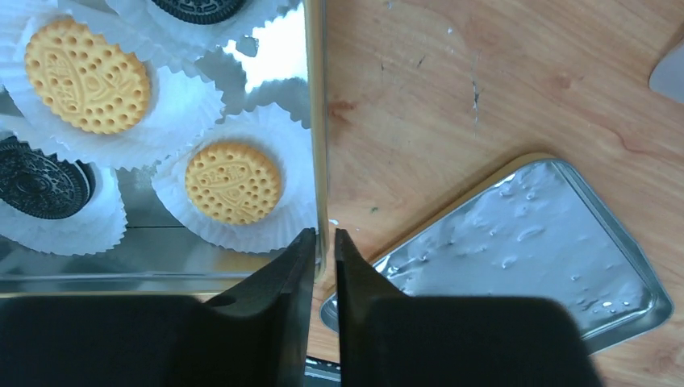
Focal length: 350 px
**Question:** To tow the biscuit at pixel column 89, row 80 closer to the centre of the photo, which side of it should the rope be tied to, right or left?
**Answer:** right

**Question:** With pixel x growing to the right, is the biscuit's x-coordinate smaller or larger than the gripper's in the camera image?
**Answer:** smaller

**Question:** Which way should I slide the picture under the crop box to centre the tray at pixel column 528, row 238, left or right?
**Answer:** left

